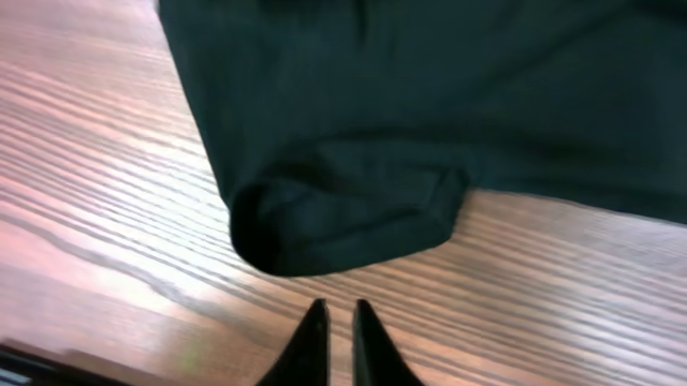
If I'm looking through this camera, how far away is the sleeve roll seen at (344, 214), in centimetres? 20.6 centimetres
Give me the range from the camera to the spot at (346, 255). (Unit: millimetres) 207 millimetres
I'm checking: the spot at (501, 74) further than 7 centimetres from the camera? yes
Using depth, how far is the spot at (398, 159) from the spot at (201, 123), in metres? 0.114 metres
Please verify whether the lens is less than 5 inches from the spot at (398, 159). no
